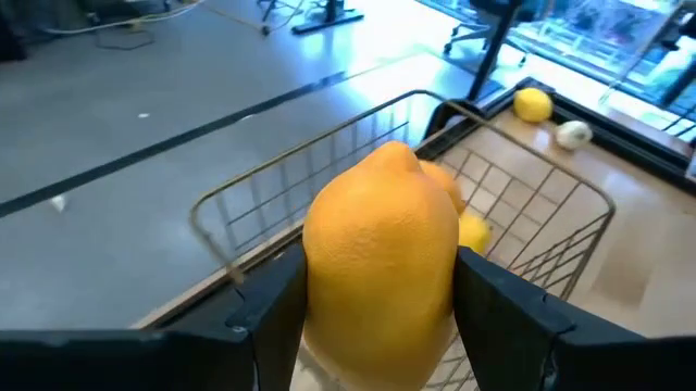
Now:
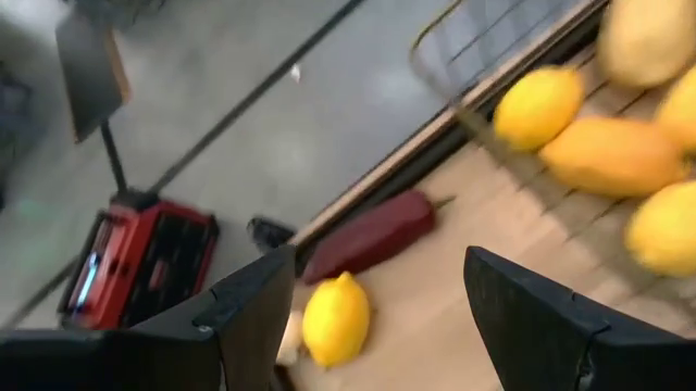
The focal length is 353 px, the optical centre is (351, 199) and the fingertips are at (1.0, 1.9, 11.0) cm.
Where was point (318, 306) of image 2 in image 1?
out of view
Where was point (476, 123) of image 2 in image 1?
[242, 279]
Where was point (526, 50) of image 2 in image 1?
[293, 226]
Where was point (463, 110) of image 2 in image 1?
[236, 268]
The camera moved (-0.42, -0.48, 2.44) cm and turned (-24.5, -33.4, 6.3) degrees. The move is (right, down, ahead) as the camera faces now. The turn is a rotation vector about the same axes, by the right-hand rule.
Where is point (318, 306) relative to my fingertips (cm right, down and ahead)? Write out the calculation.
Match in image 1: out of view, so can't triangulate
Depth ≈ 26.4 cm
Right of the camera = (x - centre x) × depth / focal length = (318 - 351) × 26.4 / 353 = -2.5 cm
Down from the camera = (y - centre y) × depth / focal length = (306 - 199) × 26.4 / 353 = 8.0 cm
From the fingertips = (right, down, depth) - fingertips = (-2.5, 8.0, 26.4) - (1.0, 1.9, 11.0) = (-3.5, 6.1, 15.4) cm
Between the fingers? no
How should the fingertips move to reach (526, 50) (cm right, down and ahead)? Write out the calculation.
Match in image 1: (293, 226)
Lens distortion: small, but there's too little parallax to triangulate reliably
Depth ≈ 29.0 cm
Right of the camera ≈ 14.6 cm
Down from the camera ≈ -12.4 cm
From the fingertips = (right, down, depth) - fingertips = (14.6, -12.4, 29.0) - (1.0, 1.9, 11.0) = (13.6, -14.3, 18.0) cm
Between the fingers? no
